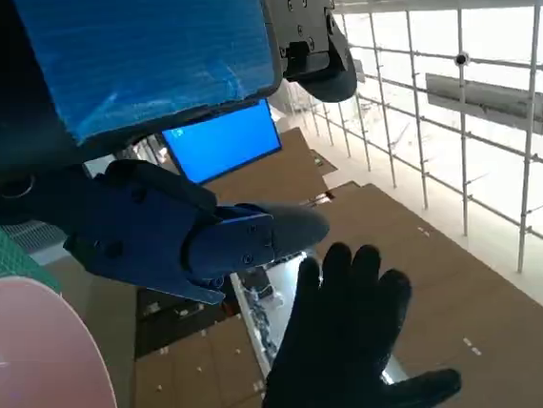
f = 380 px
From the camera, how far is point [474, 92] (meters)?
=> 2.64 m
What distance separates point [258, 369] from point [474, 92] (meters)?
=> 2.44 m
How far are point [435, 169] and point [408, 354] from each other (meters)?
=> 1.92 m
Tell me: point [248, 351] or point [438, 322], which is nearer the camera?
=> Point [438, 322]
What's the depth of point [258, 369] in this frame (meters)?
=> 2.39 m
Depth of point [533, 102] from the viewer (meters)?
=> 2.25 m
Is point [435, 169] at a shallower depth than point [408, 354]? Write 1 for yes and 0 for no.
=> 0
